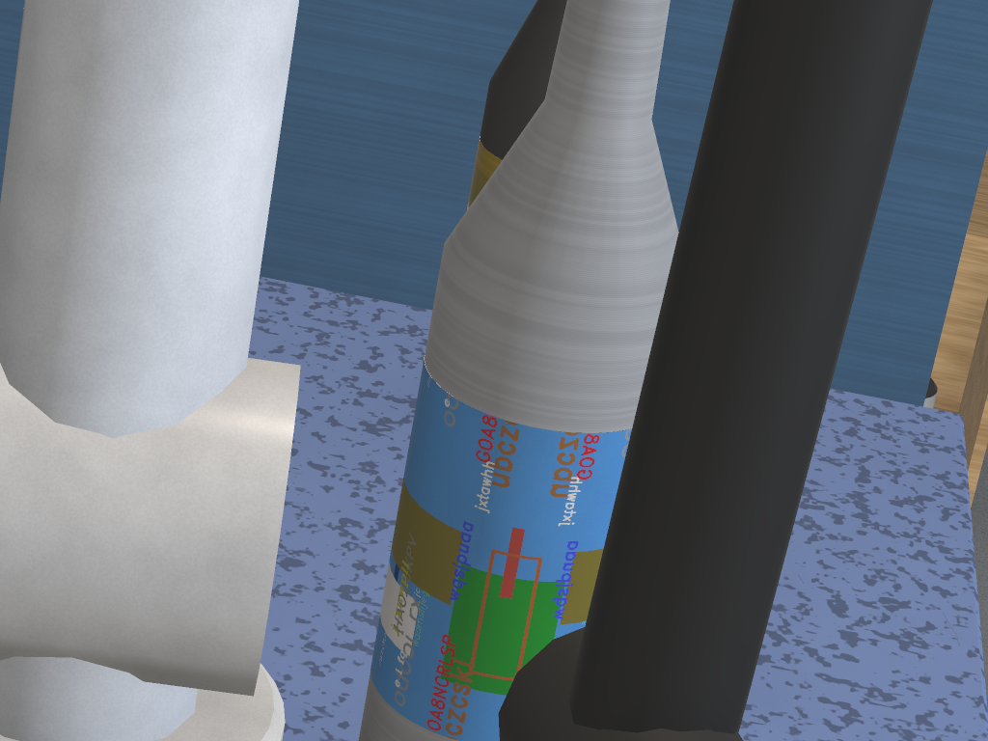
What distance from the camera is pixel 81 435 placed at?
870mm

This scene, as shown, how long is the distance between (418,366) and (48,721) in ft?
1.336

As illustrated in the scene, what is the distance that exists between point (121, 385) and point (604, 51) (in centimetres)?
16.8

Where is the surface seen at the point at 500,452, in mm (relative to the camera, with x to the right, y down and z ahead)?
(2, 24, 899)

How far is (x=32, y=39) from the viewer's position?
0.861 m

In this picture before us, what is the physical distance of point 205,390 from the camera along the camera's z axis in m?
0.882

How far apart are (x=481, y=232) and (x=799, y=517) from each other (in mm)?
358

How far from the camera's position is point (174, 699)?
91.9 cm

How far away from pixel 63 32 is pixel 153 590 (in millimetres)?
161

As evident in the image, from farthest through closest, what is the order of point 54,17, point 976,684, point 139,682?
1. point 976,684
2. point 139,682
3. point 54,17

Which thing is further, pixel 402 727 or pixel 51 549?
pixel 402 727

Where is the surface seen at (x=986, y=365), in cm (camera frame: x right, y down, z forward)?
(48.4, -0.5, 298.6)

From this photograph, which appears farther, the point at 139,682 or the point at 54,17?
the point at 139,682

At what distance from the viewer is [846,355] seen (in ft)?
5.190

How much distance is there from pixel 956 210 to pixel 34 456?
2.550 feet

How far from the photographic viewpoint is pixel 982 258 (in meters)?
3.141

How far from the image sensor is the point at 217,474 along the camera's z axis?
872 mm

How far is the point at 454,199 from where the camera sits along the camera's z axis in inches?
61.84

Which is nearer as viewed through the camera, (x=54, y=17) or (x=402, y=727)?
(x=54, y=17)

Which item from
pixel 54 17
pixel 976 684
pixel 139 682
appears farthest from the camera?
pixel 976 684

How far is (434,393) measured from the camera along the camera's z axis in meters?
0.912

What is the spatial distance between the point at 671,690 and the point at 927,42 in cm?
77.1

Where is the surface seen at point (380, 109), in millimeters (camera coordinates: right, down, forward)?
(-58, -134, 1556)
